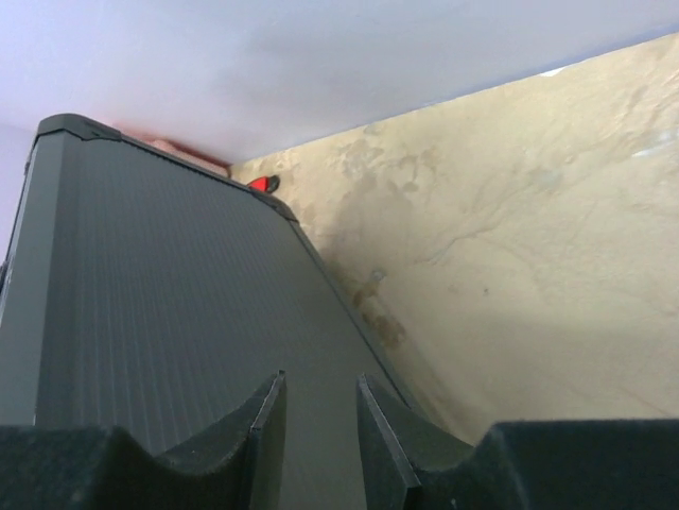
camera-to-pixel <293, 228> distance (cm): 42.3
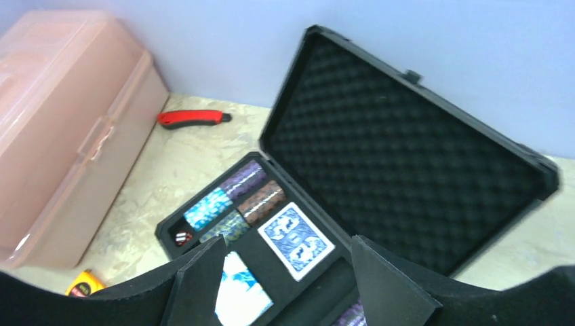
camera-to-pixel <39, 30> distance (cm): 48.8
